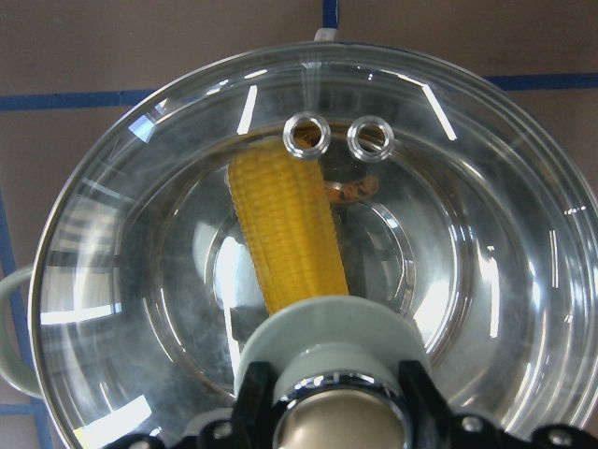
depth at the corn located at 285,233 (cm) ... 21.6
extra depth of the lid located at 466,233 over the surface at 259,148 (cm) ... 3.5
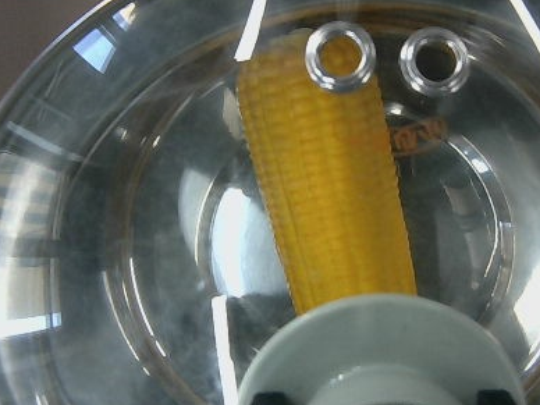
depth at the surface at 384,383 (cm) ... 13.6
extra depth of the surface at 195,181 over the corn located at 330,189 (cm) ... 5.2
